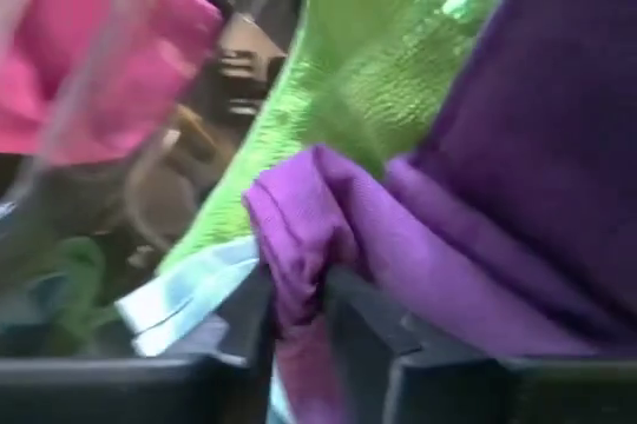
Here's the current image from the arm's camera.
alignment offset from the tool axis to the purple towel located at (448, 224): 1.7 inches right and 0.5 inches up
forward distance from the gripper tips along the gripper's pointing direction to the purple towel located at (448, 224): 0.3 inches
